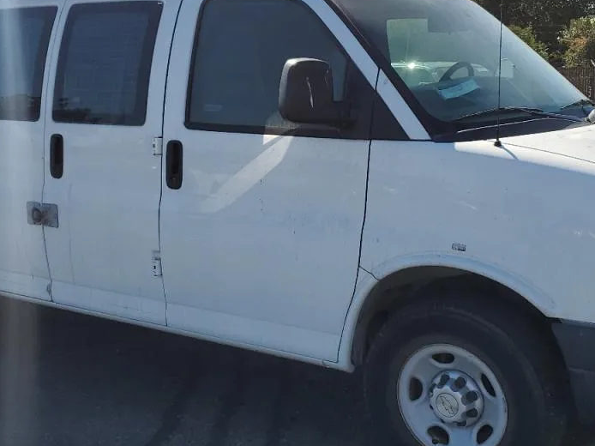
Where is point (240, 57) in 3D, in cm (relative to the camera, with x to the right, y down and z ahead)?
(-27, -79, 421)

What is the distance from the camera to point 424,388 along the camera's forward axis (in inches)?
148

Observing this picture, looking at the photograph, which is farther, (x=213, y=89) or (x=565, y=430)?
(x=213, y=89)

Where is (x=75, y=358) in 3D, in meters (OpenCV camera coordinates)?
(-1.41, 0.86, 5.66)

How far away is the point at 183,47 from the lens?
4.35 meters

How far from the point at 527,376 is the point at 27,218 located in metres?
2.92

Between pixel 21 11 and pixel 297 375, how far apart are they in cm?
267

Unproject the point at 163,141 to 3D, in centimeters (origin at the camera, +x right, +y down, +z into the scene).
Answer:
(-66, -40, 436)

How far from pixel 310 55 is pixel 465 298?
1301mm

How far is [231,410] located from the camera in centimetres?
478

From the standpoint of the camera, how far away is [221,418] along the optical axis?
468 centimetres

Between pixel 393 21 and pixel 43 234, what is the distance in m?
2.27

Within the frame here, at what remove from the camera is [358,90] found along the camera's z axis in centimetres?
381

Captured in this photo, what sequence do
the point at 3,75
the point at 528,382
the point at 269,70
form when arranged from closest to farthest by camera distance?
the point at 528,382, the point at 269,70, the point at 3,75

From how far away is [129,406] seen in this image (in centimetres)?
488

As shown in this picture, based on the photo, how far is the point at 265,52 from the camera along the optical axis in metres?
4.16

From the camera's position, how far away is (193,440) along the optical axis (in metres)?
4.40

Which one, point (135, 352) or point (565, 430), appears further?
point (135, 352)

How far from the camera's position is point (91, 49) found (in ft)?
15.4

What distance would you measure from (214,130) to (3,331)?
2.96m

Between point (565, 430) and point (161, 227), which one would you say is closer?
point (565, 430)

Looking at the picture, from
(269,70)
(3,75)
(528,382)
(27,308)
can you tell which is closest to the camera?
(528,382)

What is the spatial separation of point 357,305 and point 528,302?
73cm
